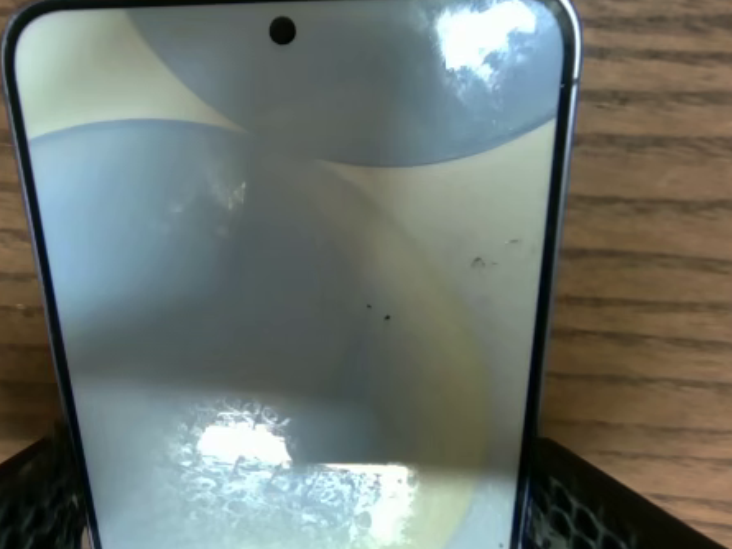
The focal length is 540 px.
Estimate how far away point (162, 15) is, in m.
0.07
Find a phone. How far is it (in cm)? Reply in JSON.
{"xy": [295, 142], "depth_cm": 7.0}
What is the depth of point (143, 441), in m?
0.09
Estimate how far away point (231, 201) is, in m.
0.07
